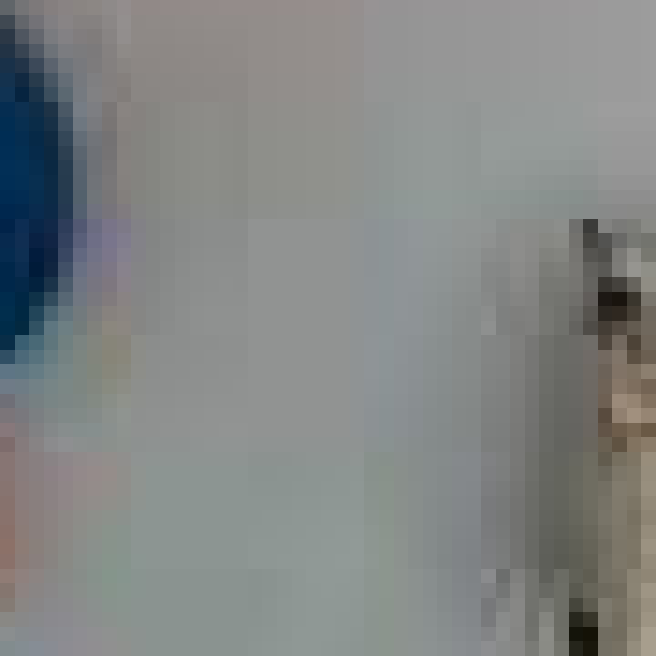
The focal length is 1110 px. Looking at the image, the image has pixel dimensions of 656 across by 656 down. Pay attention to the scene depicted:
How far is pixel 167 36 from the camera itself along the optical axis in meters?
0.29

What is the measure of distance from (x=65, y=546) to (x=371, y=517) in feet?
0.32

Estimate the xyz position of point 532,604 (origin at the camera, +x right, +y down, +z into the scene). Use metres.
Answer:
(0.067, 0.091, 0.353)

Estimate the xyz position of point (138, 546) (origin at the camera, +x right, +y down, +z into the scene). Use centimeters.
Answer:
(-6.0, 6.9, 34.0)

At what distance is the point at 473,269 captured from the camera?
316mm

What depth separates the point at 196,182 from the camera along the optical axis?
307mm

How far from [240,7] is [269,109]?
0.03 meters

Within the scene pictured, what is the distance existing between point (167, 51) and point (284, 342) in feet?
0.29

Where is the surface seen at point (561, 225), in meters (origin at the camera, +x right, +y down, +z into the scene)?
(0.067, -0.029, 0.313)

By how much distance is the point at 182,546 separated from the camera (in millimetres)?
340

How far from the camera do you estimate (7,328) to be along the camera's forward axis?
0.32 metres

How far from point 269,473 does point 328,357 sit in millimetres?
41

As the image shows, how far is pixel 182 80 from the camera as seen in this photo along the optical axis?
0.30 meters

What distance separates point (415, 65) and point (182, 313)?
3.80 inches

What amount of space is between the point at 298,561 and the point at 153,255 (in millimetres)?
107

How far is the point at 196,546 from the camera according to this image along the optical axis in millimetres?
340

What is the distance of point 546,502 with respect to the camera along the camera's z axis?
341mm

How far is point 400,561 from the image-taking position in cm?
34.3
